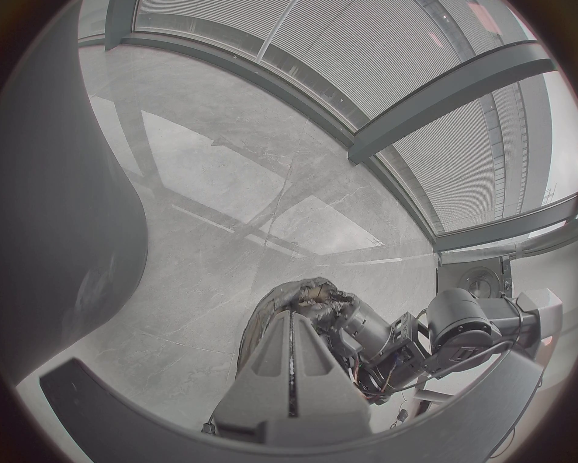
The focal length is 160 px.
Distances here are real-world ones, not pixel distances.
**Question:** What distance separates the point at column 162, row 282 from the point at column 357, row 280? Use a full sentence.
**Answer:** The point at column 357, row 280 lies at a distance from the point at column 162, row 282 of about 61.6 centimeters.

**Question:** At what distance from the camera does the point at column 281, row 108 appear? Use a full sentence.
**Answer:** From the viewpoint of this photo, the point at column 281, row 108 is 56.8 centimeters away.

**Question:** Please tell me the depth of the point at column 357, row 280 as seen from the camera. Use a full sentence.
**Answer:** The distance between the lens and the point at column 357, row 280 is 56.4 centimeters.

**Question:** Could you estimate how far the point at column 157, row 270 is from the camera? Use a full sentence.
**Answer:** The point at column 157, row 270 has a depth from the camera of 27.1 centimeters.

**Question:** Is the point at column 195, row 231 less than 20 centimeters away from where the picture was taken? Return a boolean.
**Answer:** false

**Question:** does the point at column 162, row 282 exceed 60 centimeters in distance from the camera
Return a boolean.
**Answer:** false

